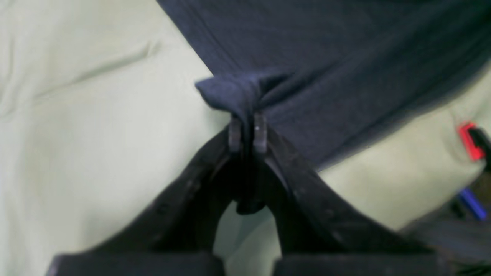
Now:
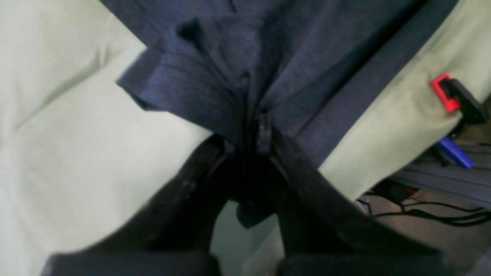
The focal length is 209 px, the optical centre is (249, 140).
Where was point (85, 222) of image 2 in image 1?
[77, 219]
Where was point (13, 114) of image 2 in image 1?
[40, 83]
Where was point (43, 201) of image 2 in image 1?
[37, 184]
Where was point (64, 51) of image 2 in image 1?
[115, 34]
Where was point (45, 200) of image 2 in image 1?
[39, 184]
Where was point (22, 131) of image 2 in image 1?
[42, 102]
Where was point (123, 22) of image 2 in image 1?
[182, 22]
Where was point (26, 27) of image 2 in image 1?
[85, 5]
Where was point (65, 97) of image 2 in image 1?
[102, 78]
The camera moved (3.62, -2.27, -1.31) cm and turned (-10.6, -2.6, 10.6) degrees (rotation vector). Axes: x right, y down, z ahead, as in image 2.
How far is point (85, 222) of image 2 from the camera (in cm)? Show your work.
Same point in image 1: (77, 219)
Lens distortion: small
With the camera's turn undone = (77, 219) rotated by (10.6, 2.6, -10.6) degrees = (114, 202)
Parallax in x = 114 - 85 = 29 px
Pixels from centre = 114 - 249 = -135 px
Depth = (focal length · move right - pixels from centre · move ahead) / parallax = (209 · 3.62 - (-135) · (-1.31)) / 29 = (756.58 - 176.85) / 29 = 579.73 / 29 = 20.0 cm
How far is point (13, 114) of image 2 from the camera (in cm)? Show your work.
Same point in image 1: (40, 83)
Lens distortion: too large to triangulate
Estimated depth ≈ 17.6 cm
